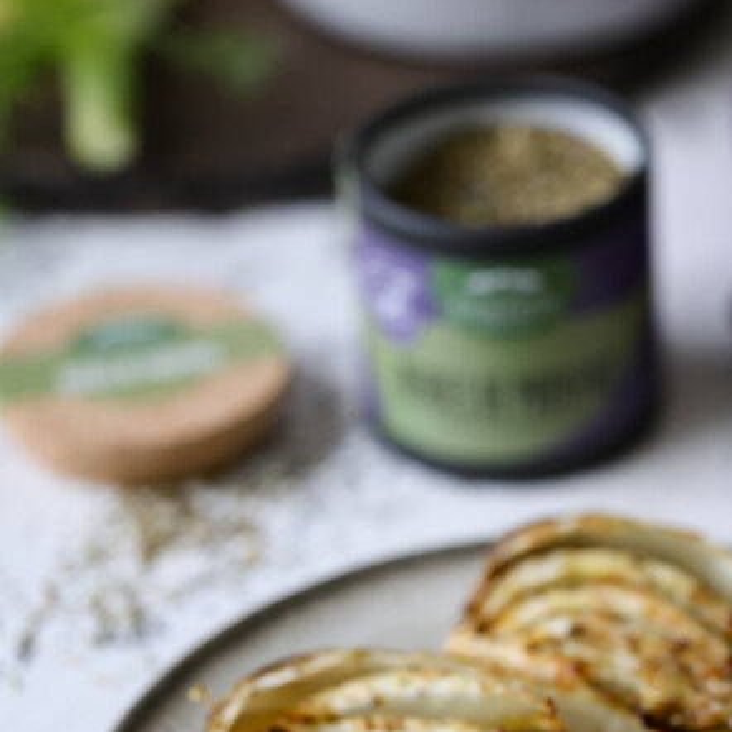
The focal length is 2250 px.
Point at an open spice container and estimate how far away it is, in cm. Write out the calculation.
Pixel: (505, 274)
Edges: (492, 81), (519, 472)
Apparent size = √((519 − 492)² + (472 − 81)²) = 392 px
Actual size ≈ 9.6 cm
Depth = focal length × actual size / apparent size = 2250 × 9.6 / 392 = 55.1 cm
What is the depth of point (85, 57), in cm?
69.7
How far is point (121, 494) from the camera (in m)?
0.570
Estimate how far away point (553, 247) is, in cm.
52.7
